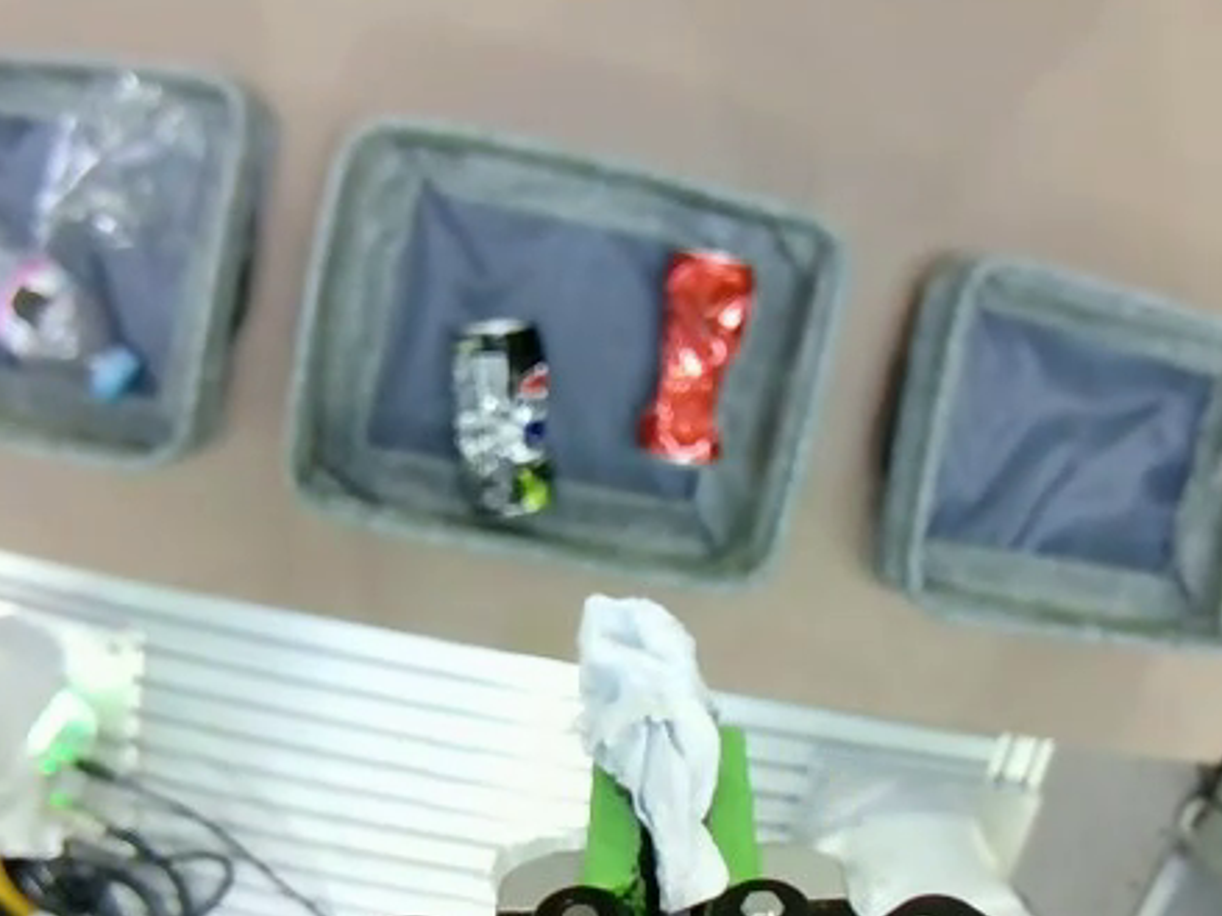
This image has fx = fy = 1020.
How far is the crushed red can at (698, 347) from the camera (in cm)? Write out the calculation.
Actual span ≈ 12.3 cm
Edge pixels: (679, 464), (715, 253)
Apparent span = √((715 - 679)² + (464 - 253)²) = 214 px
Depth = focal length · actual span / apparent span = 1020 · 12.3 / 214 = 58.6 cm
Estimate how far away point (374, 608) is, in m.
0.640
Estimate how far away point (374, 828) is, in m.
0.829
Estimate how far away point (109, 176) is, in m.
0.541
